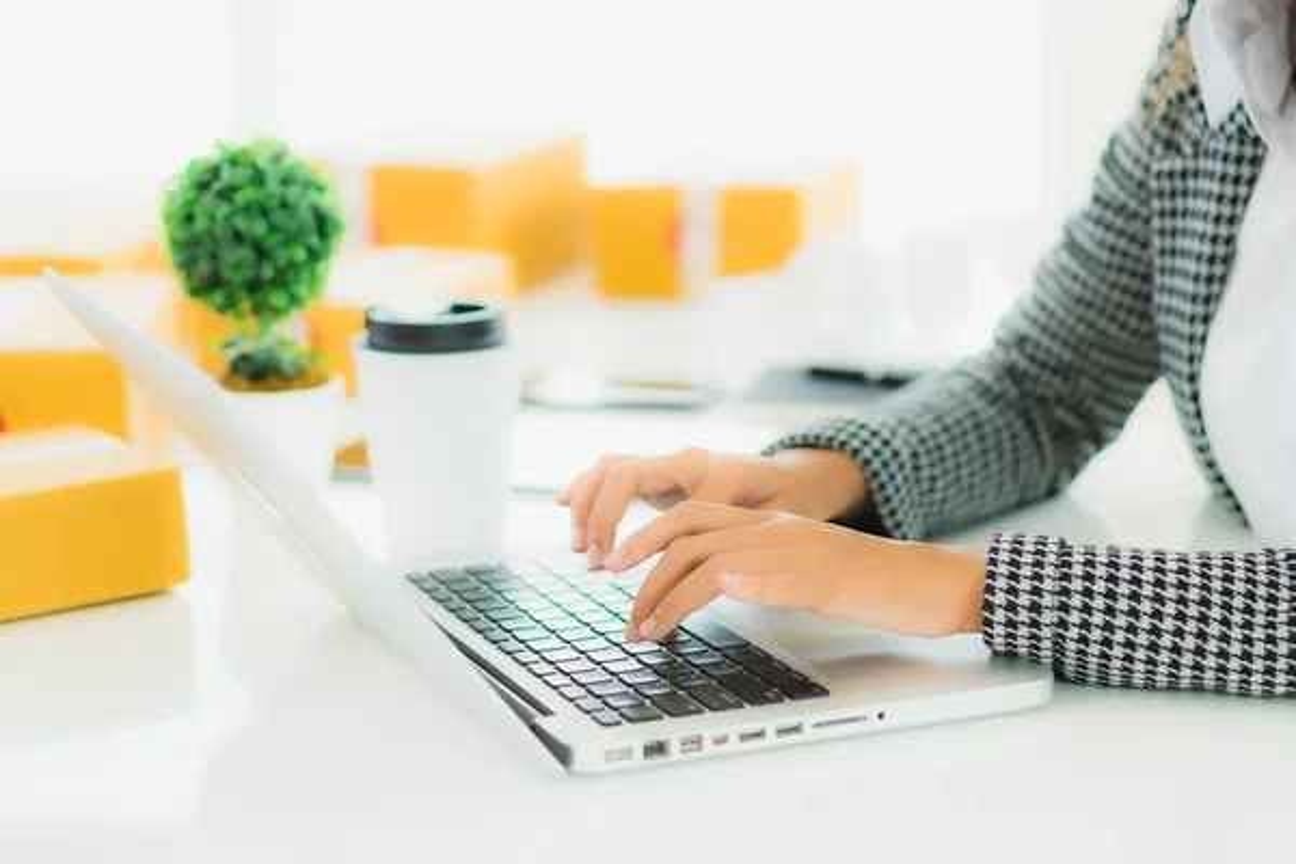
What's the camera's distance to the laptop keyboard?
1: 0.90 meters 2: 1.28 meters
Answer: 2
